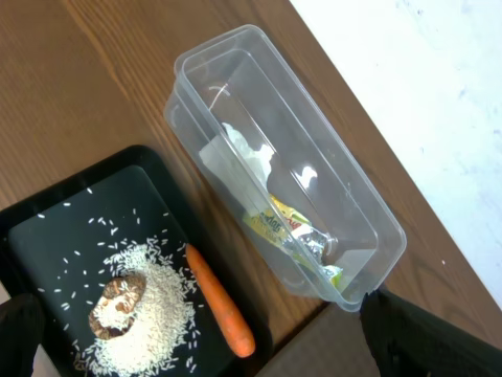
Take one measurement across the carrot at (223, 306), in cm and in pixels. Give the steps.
Real size ≈ 12.8 cm
Edge pixels: (195, 248), (248, 355)
Size in the image = √((248 - 195)² + (355 - 248)²) = 119 px
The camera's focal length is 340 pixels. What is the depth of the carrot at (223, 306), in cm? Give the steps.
Distance from the camera = focal length · real size / size in the image = 340 · 12.8 / 119 = 36.6 cm
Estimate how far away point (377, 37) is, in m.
0.51
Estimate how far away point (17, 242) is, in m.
0.34
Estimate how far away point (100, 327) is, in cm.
33.0
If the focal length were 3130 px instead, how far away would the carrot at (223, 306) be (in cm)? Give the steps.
Distance from the camera = focal length · real size / size in the image = 3130 · 12.8 / 119 = 336.7 cm
